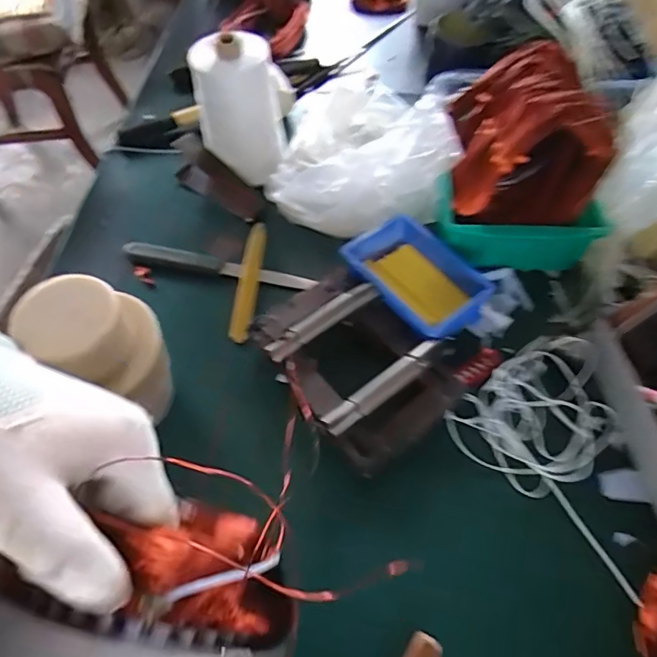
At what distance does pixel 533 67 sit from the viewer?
59.6cm

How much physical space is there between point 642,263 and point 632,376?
0.541 feet

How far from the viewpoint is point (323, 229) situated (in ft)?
2.067

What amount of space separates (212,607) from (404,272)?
42.3 centimetres

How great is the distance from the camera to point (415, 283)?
22.22 inches

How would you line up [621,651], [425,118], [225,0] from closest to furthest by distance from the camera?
[621,651] → [425,118] → [225,0]

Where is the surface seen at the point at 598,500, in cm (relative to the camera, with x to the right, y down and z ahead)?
(24.6, 15.7, 45.6)

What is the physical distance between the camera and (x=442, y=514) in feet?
1.491

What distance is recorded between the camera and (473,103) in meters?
0.611

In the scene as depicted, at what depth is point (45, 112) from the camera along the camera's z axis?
1982mm

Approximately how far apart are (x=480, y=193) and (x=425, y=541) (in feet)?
1.251

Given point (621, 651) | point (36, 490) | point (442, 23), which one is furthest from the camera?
point (442, 23)

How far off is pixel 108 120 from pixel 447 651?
222.2 centimetres

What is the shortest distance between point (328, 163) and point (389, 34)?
1.664ft

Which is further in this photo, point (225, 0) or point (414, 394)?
point (225, 0)

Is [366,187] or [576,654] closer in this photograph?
[576,654]

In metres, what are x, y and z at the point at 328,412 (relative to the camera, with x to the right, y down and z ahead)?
(0.000, 0.077, 0.458)

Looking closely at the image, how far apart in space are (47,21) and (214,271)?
4.202ft

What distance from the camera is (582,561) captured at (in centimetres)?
42.9

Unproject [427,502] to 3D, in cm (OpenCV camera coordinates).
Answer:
(9.0, 15.9, 45.7)

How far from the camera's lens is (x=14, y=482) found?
0.594 feet

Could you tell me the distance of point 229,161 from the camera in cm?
66.6

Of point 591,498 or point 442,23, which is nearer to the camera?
point 591,498
